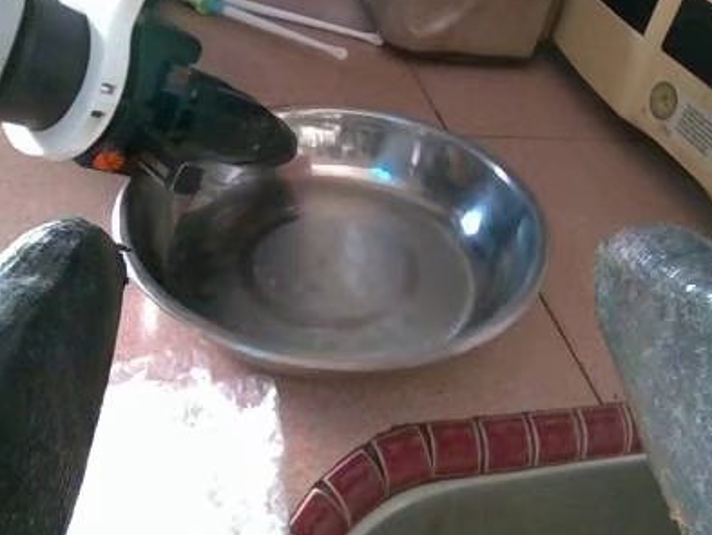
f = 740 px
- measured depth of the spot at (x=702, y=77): 0.347m
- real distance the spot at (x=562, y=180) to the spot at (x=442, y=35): 0.126m
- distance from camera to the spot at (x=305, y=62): 0.442m
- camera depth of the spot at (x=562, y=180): 0.388m
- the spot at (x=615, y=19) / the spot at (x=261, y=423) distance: 0.324m
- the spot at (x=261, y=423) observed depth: 0.211m
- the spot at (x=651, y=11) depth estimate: 0.375m
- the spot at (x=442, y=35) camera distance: 0.442m
